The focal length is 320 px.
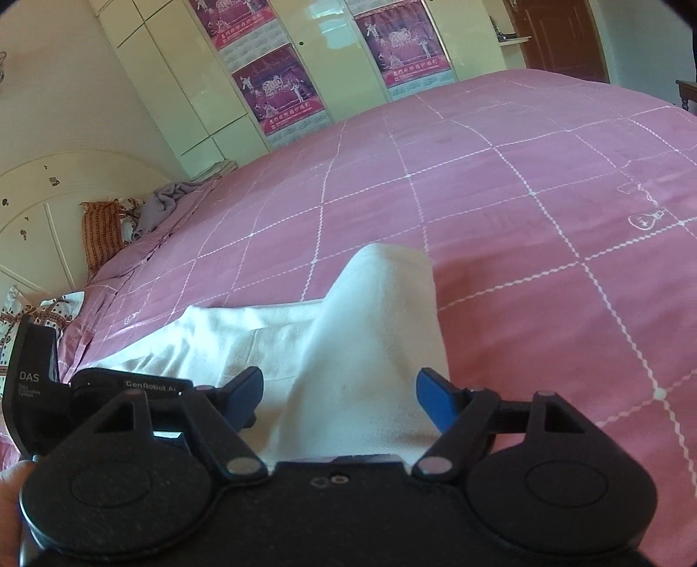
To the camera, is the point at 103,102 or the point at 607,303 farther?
the point at 103,102

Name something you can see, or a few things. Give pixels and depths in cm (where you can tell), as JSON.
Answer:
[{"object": "orange striped pillow", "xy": [101, 229], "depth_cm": 102.6}, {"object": "headboard", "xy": [39, 210]}, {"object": "pink checked bedspread", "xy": [501, 183], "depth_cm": 37.1}]

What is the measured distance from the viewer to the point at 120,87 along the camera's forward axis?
129.5 centimetres

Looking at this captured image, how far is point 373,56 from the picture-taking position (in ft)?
4.53

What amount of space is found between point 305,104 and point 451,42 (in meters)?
0.90

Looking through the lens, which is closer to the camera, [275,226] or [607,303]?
[607,303]

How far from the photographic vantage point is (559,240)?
262mm

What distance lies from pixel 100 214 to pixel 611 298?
1.51 metres

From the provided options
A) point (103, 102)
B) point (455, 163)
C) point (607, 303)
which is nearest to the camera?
point (607, 303)

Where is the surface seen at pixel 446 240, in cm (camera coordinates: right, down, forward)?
(11.5, -6.2, 34.0)

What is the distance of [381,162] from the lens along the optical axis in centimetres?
56.1

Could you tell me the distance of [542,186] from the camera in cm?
33.0

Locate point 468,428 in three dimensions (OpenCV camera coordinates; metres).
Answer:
(0.031, 0.032, 0.070)

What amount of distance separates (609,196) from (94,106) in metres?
2.03

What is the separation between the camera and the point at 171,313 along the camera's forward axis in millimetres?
532

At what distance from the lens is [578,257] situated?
0.768 feet

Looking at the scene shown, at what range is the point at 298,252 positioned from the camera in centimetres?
47.0

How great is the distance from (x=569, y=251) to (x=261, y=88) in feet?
5.97
